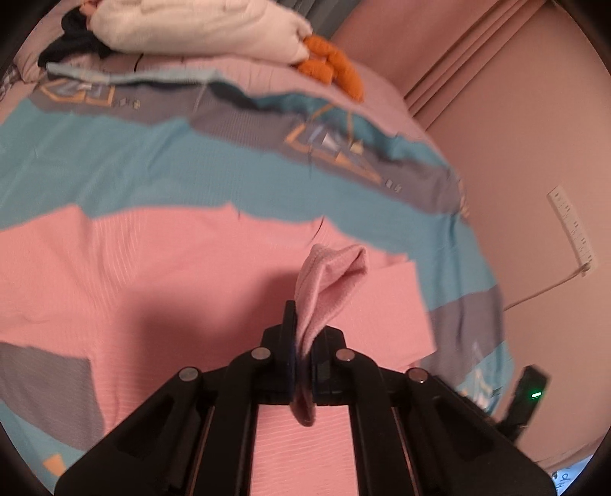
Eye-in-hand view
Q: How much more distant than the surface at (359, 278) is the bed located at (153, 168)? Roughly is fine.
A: approx. 111 millimeters
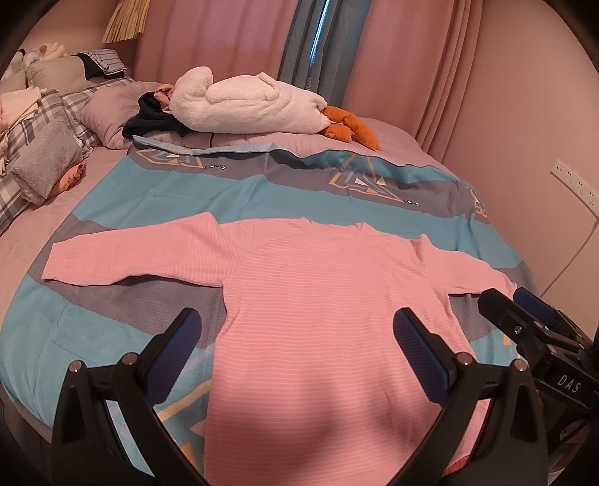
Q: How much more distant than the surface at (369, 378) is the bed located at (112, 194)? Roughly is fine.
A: approx. 145 millimeters
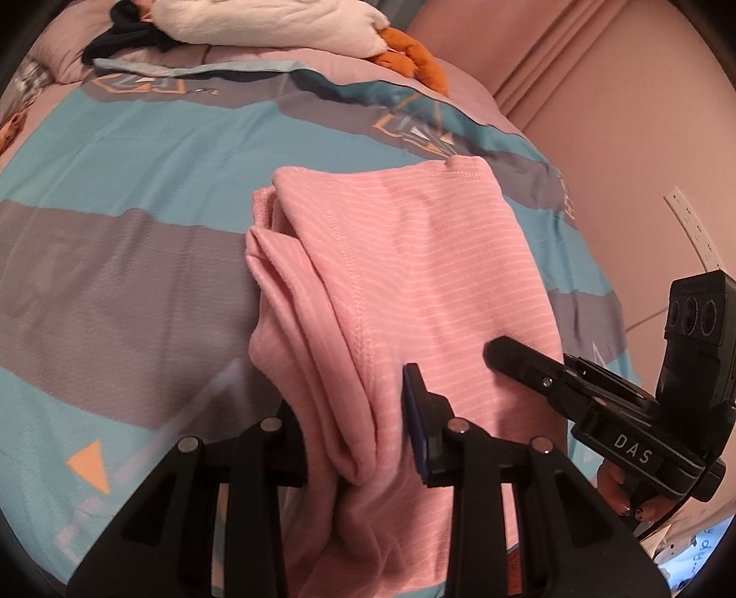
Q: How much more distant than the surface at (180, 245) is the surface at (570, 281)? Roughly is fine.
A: approx. 267 millimeters
